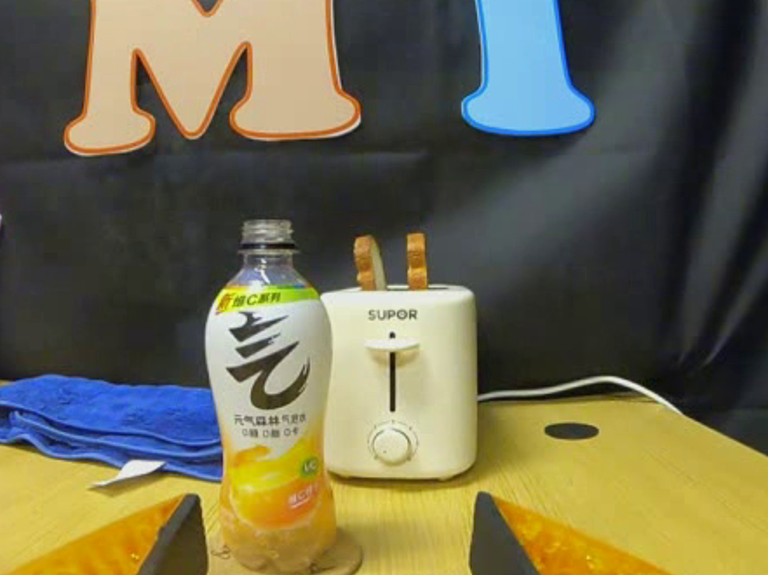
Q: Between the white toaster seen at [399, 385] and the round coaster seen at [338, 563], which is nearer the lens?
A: the round coaster
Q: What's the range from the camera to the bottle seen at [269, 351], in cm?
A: 25.2 cm
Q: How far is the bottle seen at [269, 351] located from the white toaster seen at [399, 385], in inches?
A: 6.7 in
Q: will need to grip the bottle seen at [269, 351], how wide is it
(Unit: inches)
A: 2.1 in
